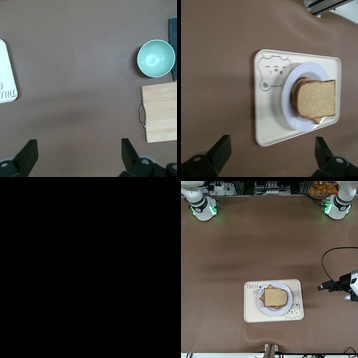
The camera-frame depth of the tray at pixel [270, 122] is 42 cm.
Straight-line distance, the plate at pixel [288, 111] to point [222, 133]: 19 cm.
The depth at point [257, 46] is 38 cm.
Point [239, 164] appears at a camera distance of 38 cm.
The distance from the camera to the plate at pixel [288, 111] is 42 cm.
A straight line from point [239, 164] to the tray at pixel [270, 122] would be 14 cm long.
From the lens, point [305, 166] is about 50 cm away.
